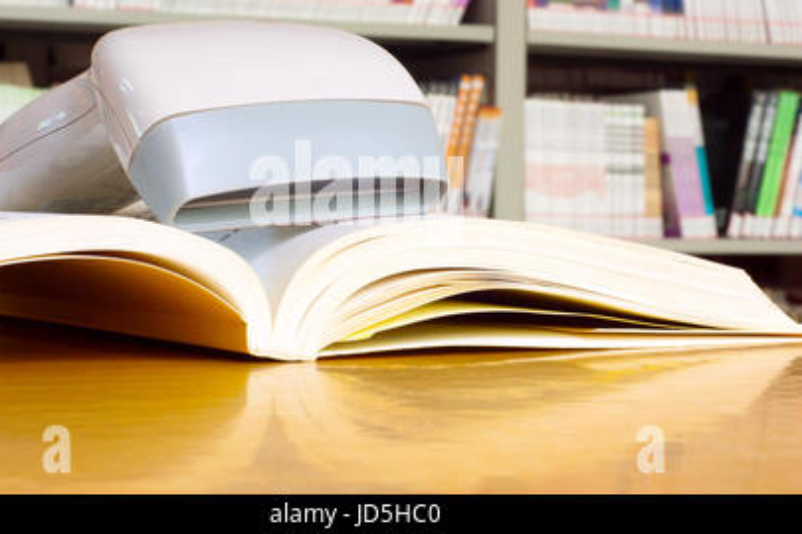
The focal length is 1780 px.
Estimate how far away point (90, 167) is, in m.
1.91
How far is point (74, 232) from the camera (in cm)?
151.4
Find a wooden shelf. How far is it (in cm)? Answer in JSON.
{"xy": [165, 16], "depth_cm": 285.1}
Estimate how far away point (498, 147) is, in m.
3.01
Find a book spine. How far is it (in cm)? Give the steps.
Location: (701, 163)
Edges: (692, 88), (711, 236)
Span in the image = √((711 - 692)² + (236 - 88)²) = 149 px
Real span ≈ 26.9 cm
Depth = focal length · real span / span in the image = 1780 · 26.9 / 149 = 321.4 cm
